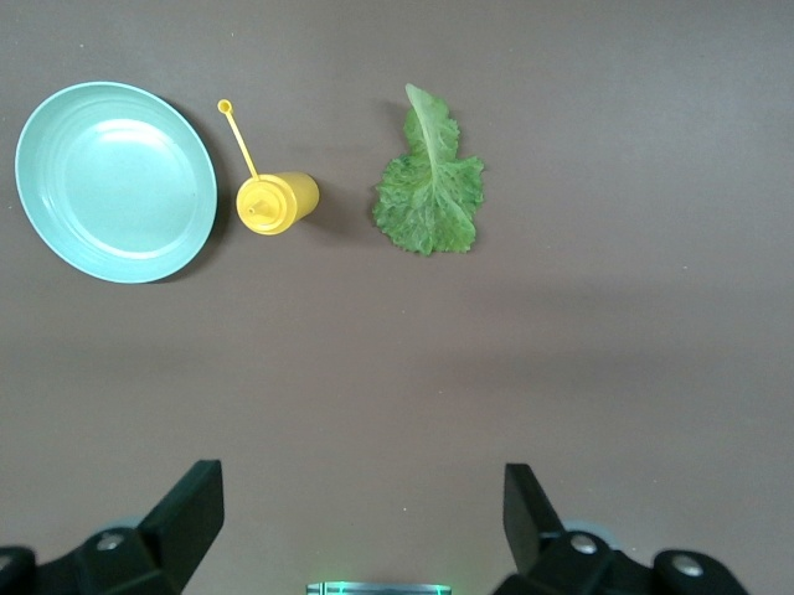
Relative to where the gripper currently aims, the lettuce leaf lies 4.4 cm right and 11.9 cm up.
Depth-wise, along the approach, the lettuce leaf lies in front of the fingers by 34.9 cm.
